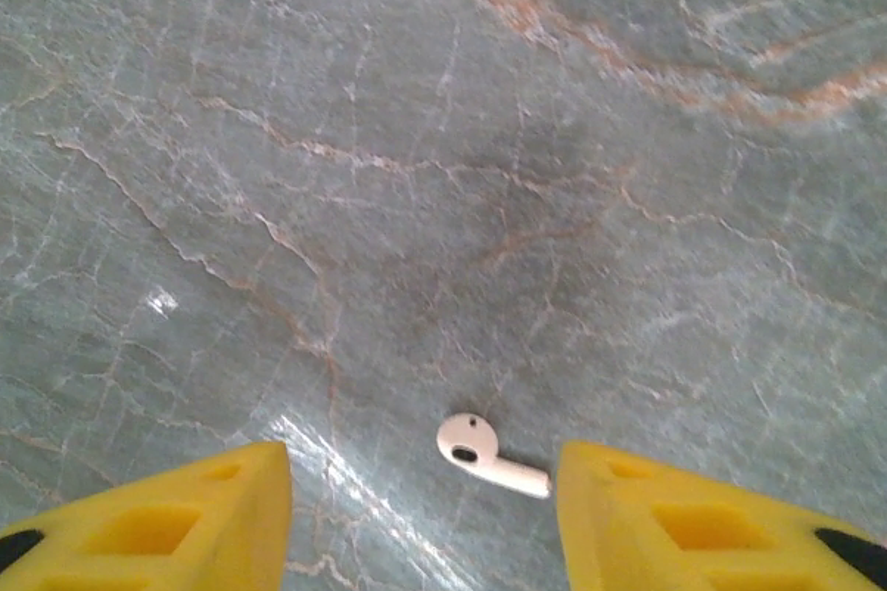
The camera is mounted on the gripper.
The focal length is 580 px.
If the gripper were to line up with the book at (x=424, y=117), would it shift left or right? can't see any book
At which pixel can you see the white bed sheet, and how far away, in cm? not visible
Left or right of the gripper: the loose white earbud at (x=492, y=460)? right
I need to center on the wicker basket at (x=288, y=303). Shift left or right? not found
